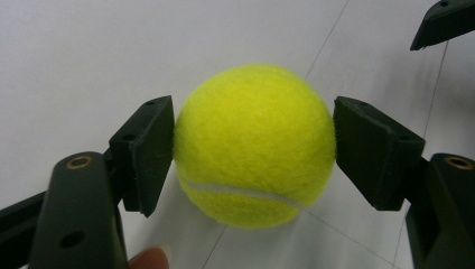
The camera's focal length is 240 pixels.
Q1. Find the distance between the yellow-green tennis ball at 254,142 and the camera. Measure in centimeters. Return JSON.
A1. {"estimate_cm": 6.8}

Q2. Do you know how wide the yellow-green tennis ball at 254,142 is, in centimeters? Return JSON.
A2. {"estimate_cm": 5.5}

